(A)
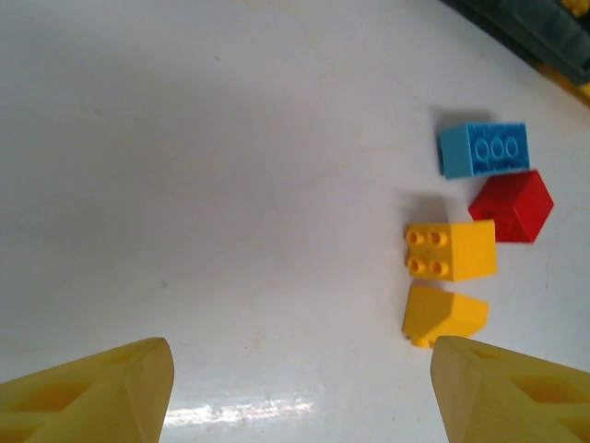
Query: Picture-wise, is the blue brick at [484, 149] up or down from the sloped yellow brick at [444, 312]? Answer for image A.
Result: up
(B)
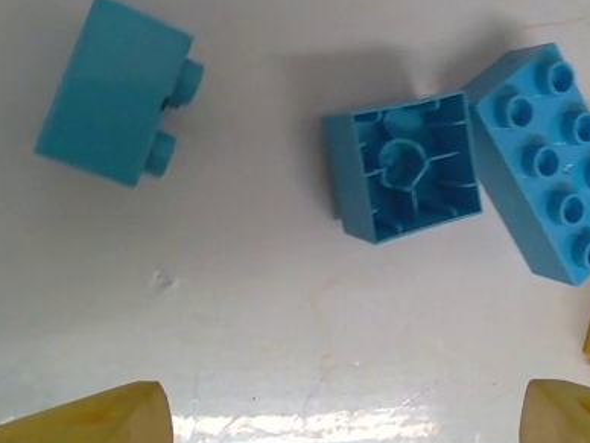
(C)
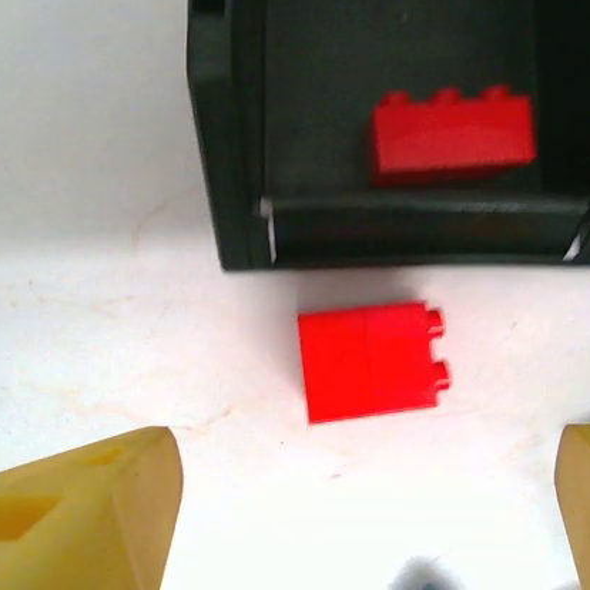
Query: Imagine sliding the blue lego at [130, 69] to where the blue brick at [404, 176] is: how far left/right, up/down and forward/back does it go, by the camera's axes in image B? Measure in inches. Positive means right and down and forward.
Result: +2.2, +0.7, +1.7
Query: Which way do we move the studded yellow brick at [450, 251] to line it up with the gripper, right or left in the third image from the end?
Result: left
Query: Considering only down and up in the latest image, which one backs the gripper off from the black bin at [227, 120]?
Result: down
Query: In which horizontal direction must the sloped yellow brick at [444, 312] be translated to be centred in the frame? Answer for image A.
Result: left
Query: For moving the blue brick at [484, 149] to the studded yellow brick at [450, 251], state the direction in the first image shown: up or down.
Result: down
